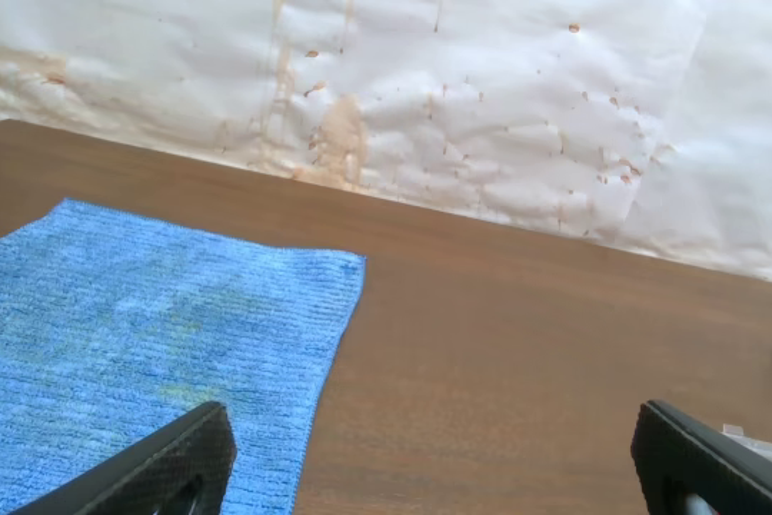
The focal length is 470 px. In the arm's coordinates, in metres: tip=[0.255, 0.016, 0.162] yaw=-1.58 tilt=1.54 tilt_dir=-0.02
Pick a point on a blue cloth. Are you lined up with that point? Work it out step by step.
Blue cloth: pixel (147, 316)
Where the gripper would land if it went straight down: below the picture
Gap right in the picture ≈ -0.184 m
Gap up in the picture ≈ 0.198 m
Picture right, in the arm's axes = (cos(yaw), sin(yaw)) = (cos(-1.58), sin(-1.58)) = (-0.009, -1.000)
Picture up, in the arm's axes = (-sin(yaw), cos(yaw)) = (1.000, -0.009)
Move = gap right × picture right + gap up × picture up = -0.184 × (-0.009, -1.000) + 0.198 × (1.000, -0.009) = (0.200, 0.182) m
New position = tip + move = (0.255, 0.016) + (0.200, 0.182) = (0.455, 0.198) m
Distance to move = √(0.200² + 0.182²) = 0.270 m
Lined up (within 0.02 m)? 0.270 ≥ 0.02, so no
